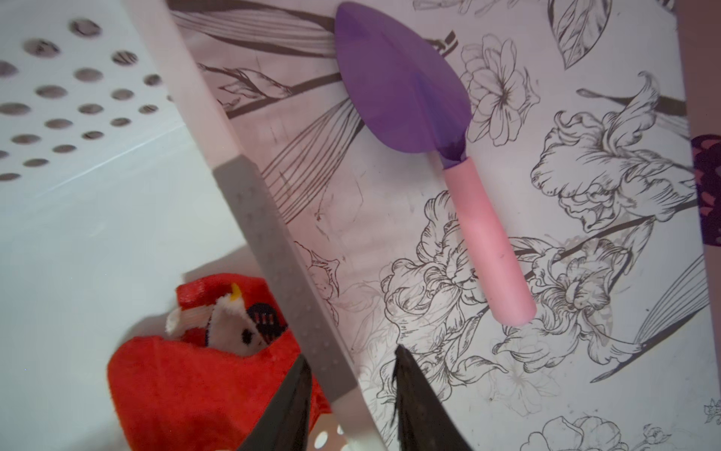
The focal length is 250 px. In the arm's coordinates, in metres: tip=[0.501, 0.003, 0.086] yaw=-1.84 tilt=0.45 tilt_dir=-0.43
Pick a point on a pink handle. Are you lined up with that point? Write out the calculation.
Pink handle: pixel (491, 244)
Where the gripper would land: (355, 365)
Gap right in the image: about 0.082 m
Gap up in the image: about 0.037 m
Image right, in the arm's axes = (cos(yaw), sin(yaw)) = (cos(-1.84), sin(-1.84)) = (-0.266, -0.964)
Image up, in the arm's axes = (-sin(yaw), cos(yaw)) = (0.964, -0.266)
Move = gap right * image right + gap up * image up = 0.082 * (-0.266, -0.964) + 0.037 * (0.964, -0.266) = (0.014, -0.089) m
Goal = tip + move = (0.501, 0.003) + (0.014, -0.089) = (0.515, -0.086) m
Distance to move = sqrt(0.014^2 + (-0.089)^2) = 0.090 m
Lined up (within 0.02 m)? 0.090 >= 0.02, so no
